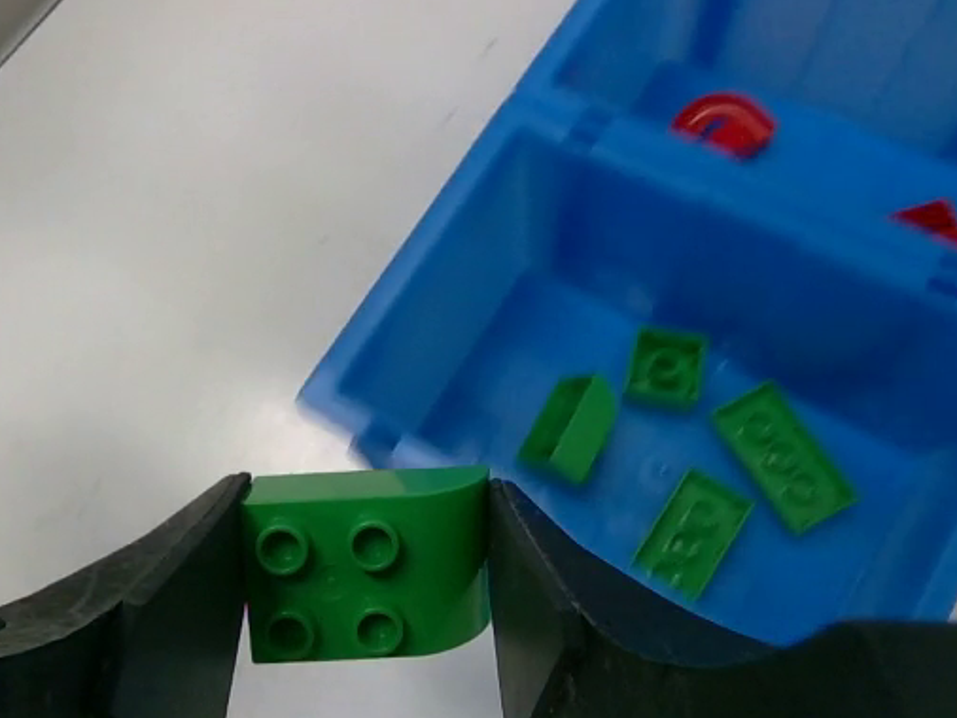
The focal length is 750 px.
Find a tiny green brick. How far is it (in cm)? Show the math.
Pixel: (702, 520)
Edge pixels: (666, 579), (722, 485)
Span in the image = √((722 - 666)² + (579 - 485)²) = 109 px
Actual span ≈ 4.9 cm
Depth = focal length · actual span / span in the image = 750 · 4.9 / 109 = 33.7 cm
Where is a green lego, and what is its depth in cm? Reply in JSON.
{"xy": [365, 560], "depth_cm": 12.7}
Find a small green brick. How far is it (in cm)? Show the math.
Pixel: (668, 356)
Edge pixels: (630, 362), (700, 374)
Span in the image = √((700 - 630)² + (374 - 362)²) = 71 px
Actual span ≈ 3.2 cm
Depth = focal length · actual span / span in the image = 750 · 3.2 / 71 = 33.8 cm
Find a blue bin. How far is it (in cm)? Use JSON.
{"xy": [583, 227], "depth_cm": 32.9}
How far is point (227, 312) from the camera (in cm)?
41.7
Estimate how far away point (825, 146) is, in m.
0.386
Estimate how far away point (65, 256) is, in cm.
45.0
